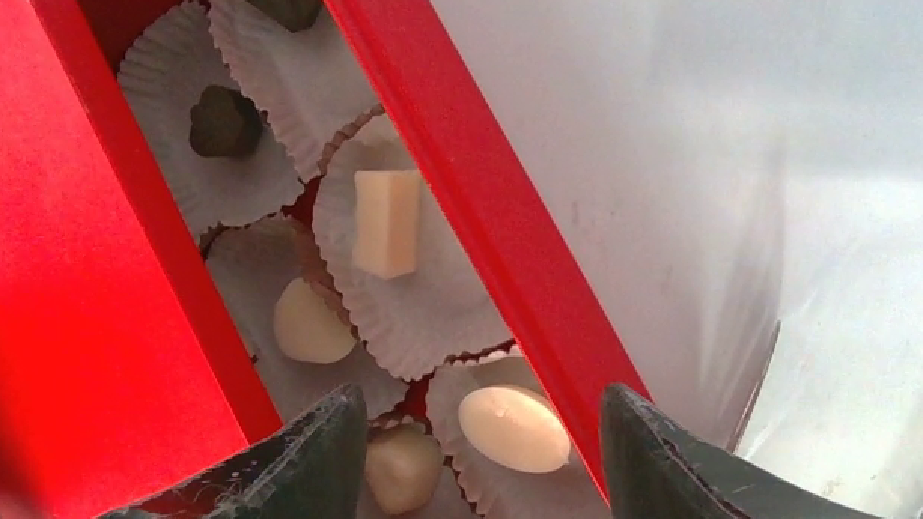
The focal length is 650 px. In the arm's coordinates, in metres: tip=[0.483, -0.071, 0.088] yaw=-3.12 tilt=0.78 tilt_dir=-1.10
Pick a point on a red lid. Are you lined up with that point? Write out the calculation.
Red lid: at (33, 288)
Where the gripper would land if lowered straight down: (574, 328)
Error right in the image: about -0.152 m
Error up in the image: about 0.018 m
Image right, in the arm's axes = (cos(yaw), sin(yaw)) = (cos(-3.12), sin(-3.12)) = (-1.000, -0.022)
Image up, in the arm's axes = (-sin(yaw), cos(yaw)) = (0.022, -1.000)
Move = error right * image right + error up * image up = -0.152 * (-1.000, -0.022) + 0.018 * (0.022, -1.000) = (0.152, -0.015) m
Target = tip + move = (0.483, -0.071) + (0.152, -0.015) = (0.635, -0.086) m
Distance to move = sqrt(0.152^2 + (-0.015)^2) = 0.153 m
Lined up (within 0.02 m)? 0.153 >= 0.02, so no
